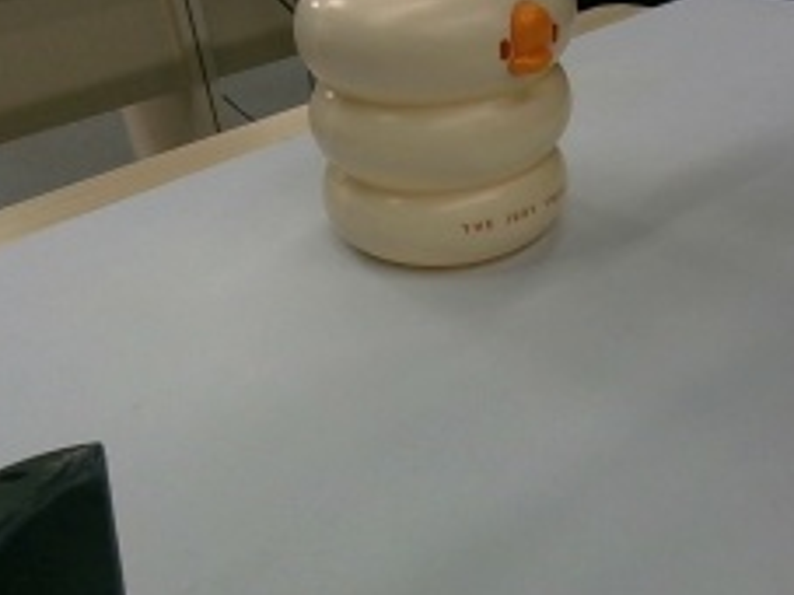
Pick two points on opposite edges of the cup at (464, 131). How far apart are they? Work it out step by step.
True span ≈ 9.3 cm
Edges: (313, 131), (561, 131)
Apparent span = 561 − 313 = 248 px
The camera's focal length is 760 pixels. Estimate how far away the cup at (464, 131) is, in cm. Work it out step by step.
Distance = focal length × true span ÷ apparent span = 760 × 9.3 ÷ 248 = 28.5 cm
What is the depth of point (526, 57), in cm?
24.9
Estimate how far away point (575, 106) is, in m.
0.43
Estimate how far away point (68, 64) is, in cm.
150.8
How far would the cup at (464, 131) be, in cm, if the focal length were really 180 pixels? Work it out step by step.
Distance = focal length × true span ÷ apparent span = 180 × 9.3 ÷ 248 = 6.8 cm
